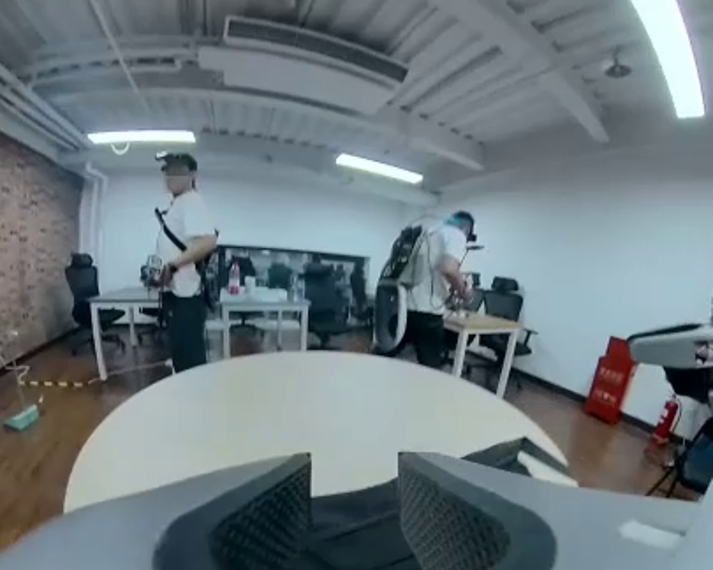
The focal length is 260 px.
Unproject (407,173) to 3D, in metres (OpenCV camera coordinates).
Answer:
(0.674, -1.508, 3.459)

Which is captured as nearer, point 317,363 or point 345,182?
point 317,363

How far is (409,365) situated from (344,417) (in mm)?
452

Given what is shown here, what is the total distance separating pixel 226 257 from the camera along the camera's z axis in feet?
13.683

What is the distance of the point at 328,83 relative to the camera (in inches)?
80.90

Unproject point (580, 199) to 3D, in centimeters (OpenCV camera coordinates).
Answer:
(241.7, -101.5, 238.4)

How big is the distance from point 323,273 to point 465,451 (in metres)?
2.988

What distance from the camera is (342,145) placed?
4055 millimetres

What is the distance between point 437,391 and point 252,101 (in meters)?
2.957

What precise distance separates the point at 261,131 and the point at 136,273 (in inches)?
111.17

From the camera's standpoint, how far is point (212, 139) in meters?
3.519

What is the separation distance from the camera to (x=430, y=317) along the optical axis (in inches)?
65.32

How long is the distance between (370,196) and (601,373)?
4370 mm

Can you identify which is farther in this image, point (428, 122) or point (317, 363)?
point (428, 122)

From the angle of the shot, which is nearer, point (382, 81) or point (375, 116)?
point (382, 81)

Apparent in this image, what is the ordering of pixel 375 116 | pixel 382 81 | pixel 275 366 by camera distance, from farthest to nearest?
1. pixel 375 116
2. pixel 382 81
3. pixel 275 366

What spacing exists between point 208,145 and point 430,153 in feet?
10.964

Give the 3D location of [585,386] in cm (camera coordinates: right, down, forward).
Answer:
(242.8, 98.1, 213.8)

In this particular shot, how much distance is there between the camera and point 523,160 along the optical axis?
9.815 feet

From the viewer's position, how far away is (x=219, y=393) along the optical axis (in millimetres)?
590

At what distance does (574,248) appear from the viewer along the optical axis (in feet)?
8.047

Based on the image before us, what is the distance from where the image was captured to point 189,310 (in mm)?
1298

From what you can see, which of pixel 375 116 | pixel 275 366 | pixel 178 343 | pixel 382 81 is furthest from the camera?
pixel 375 116
